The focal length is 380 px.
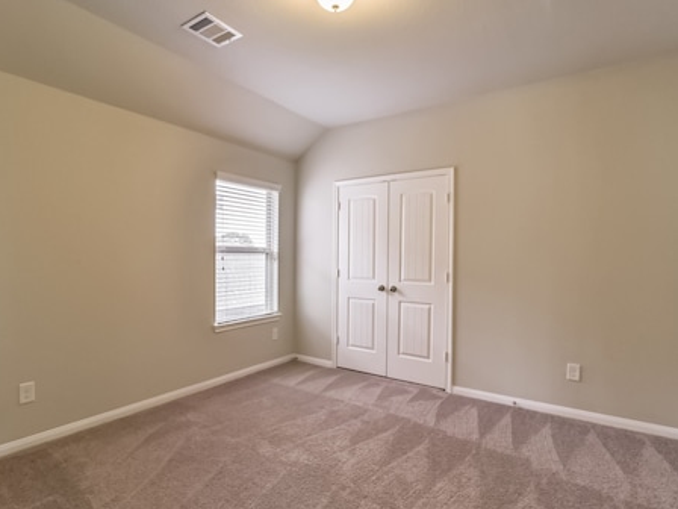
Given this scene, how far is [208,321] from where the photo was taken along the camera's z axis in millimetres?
3652

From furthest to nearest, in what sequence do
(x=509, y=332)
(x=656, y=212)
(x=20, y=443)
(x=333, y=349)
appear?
(x=333, y=349), (x=509, y=332), (x=656, y=212), (x=20, y=443)

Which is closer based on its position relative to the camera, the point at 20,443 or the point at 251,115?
the point at 20,443

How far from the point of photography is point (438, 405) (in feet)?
11.0

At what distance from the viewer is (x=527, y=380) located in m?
3.32

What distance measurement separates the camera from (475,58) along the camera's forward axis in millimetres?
2844

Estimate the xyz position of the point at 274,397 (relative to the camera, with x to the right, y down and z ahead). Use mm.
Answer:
(-588, 1280, 3431)

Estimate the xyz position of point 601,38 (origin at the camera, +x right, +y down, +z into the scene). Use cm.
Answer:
(173, -143, 261)

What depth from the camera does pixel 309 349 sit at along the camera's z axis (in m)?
4.60

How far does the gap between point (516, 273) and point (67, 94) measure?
3758 mm

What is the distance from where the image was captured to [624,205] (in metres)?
2.97

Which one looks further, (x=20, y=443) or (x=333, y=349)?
(x=333, y=349)

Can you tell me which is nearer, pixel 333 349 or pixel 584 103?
pixel 584 103

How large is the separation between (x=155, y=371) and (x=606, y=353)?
3613 mm

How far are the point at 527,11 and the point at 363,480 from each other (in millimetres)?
2890

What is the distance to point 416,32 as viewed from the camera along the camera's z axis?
2500 mm

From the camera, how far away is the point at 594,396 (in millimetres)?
3073

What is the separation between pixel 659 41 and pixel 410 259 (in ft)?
7.82

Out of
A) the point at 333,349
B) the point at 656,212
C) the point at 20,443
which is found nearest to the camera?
the point at 20,443

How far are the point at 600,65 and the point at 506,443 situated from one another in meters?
2.86

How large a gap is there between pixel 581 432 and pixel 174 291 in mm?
3403

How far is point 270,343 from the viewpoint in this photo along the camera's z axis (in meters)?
4.36

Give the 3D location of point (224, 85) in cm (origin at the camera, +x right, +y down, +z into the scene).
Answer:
(-97, -141, 316)
